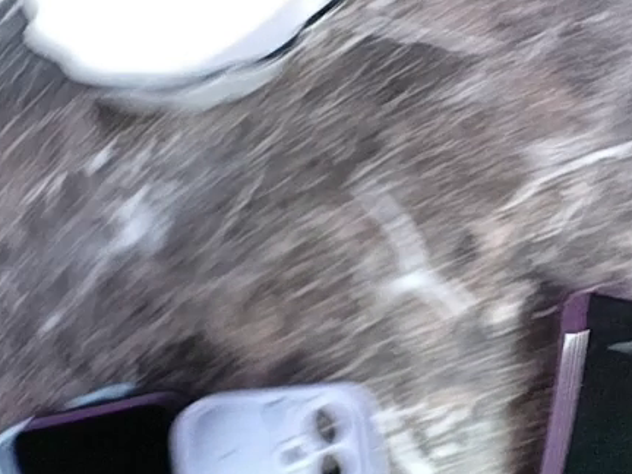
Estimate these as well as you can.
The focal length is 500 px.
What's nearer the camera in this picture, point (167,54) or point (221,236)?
point (167,54)
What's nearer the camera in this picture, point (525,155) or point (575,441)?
point (575,441)
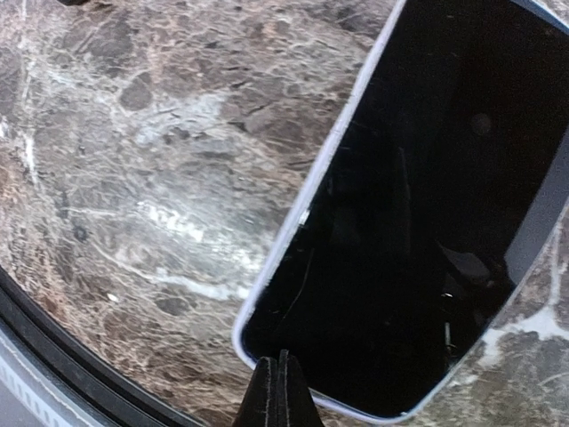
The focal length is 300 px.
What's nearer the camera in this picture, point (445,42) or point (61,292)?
point (445,42)
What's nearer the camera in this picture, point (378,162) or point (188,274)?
point (378,162)
